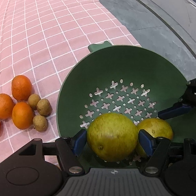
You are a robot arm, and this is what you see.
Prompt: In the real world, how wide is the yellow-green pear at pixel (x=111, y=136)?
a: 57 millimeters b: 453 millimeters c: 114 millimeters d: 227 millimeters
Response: a

